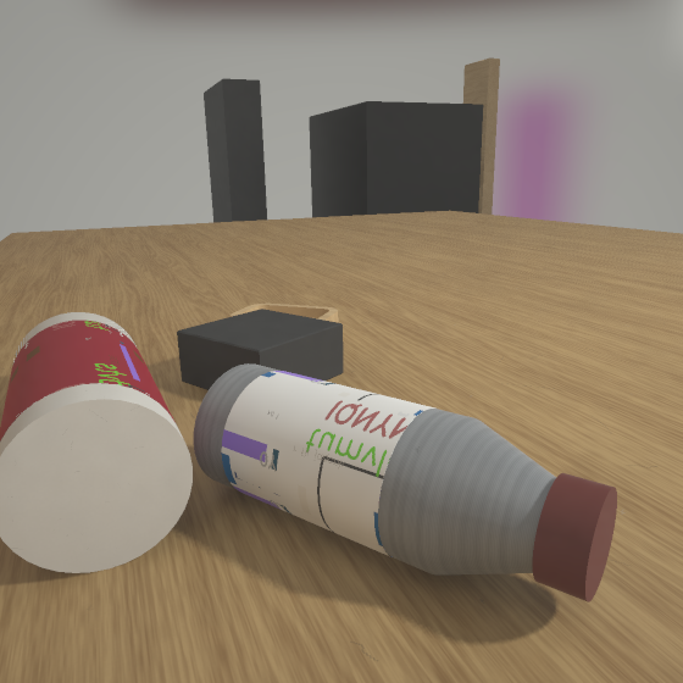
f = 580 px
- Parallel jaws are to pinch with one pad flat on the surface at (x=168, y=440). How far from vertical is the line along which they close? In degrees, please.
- approximately 90 deg
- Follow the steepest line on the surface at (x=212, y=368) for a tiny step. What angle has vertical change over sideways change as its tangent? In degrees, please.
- approximately 90 deg
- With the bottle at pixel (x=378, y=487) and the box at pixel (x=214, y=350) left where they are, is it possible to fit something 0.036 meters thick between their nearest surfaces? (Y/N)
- Y
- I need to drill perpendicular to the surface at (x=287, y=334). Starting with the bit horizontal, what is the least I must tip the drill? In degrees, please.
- approximately 88 deg
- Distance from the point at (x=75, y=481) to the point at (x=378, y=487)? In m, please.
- approximately 0.089 meters
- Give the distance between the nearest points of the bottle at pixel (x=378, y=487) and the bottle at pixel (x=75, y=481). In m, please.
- approximately 0.005 meters
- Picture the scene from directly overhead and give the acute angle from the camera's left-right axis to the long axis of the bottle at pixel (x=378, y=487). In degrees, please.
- approximately 37 deg
